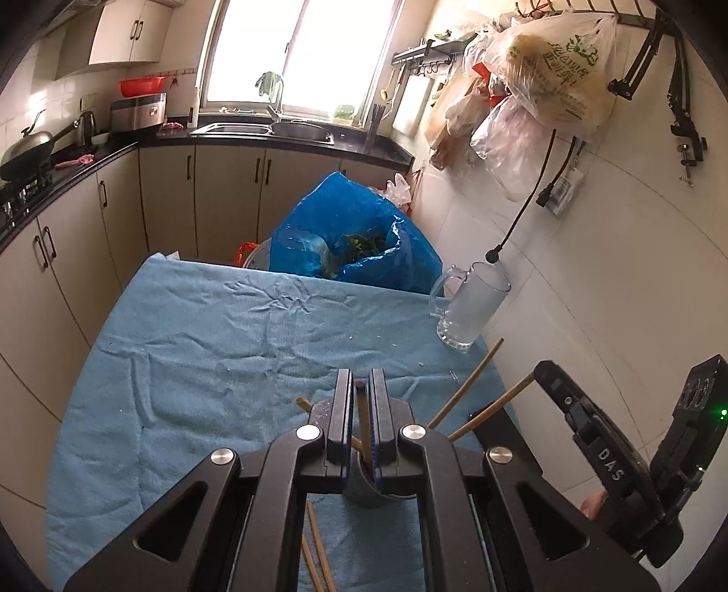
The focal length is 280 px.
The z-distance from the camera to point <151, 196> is 44 in.
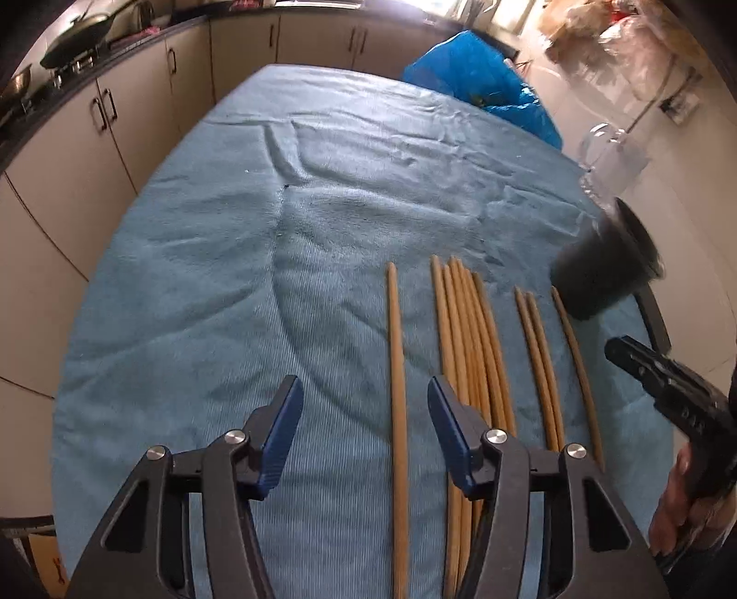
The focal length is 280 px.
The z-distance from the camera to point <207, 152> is 8 in.
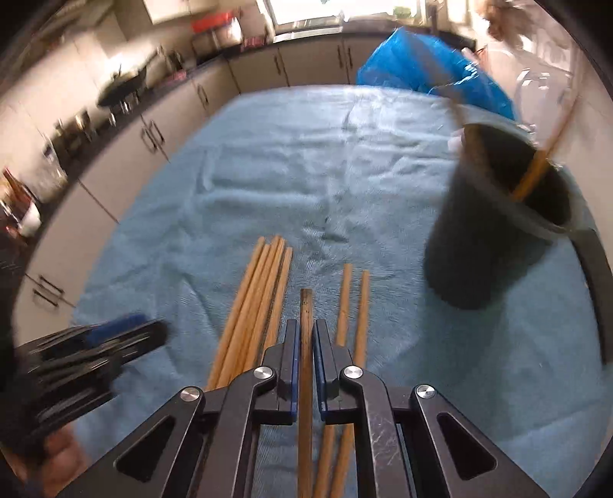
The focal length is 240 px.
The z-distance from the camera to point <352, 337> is 6 in.
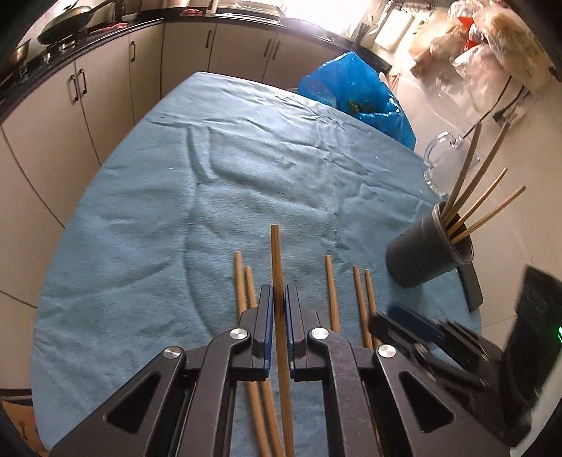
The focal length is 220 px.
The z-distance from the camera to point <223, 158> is 10 in.
